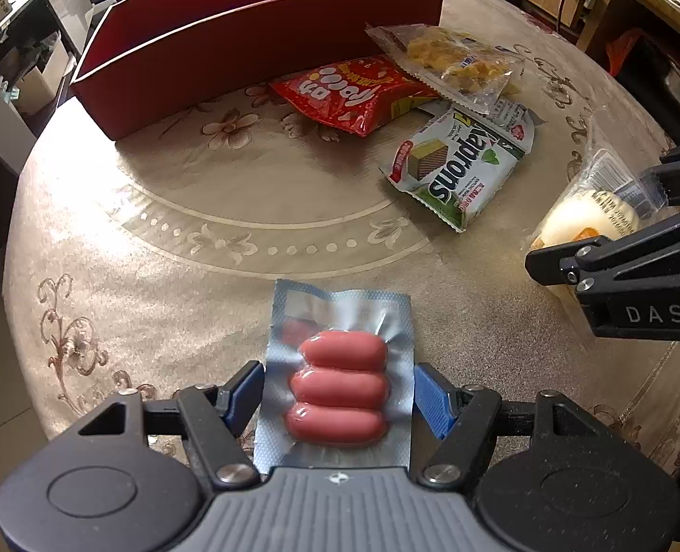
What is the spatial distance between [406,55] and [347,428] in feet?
0.709

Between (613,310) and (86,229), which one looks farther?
(86,229)

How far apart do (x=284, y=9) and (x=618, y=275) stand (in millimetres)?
236

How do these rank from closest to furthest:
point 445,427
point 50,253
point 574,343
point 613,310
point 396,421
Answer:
1. point 613,310
2. point 445,427
3. point 396,421
4. point 574,343
5. point 50,253

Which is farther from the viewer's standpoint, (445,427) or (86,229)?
(86,229)

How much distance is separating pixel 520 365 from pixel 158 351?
0.189m

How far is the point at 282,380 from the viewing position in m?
0.146

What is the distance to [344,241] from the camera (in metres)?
0.184

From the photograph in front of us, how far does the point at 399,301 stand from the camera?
163mm

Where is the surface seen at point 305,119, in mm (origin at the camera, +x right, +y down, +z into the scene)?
(-23, -105, 218)

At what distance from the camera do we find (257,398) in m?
0.131

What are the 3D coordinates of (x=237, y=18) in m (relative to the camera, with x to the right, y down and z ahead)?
(-0.066, -0.169, 0.177)

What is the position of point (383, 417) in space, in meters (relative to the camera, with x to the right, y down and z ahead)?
(0.019, 0.059, 0.139)

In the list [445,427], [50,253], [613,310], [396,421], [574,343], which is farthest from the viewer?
[50,253]

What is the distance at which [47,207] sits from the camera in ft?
0.681

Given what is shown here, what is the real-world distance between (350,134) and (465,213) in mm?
90

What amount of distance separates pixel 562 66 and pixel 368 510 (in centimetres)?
37.4

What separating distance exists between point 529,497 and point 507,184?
7.51 inches

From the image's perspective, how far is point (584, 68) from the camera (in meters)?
0.245

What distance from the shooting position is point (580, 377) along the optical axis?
153 mm

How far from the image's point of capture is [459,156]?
18.4 centimetres

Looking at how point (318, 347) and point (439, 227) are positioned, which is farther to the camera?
point (439, 227)

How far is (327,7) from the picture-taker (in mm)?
190
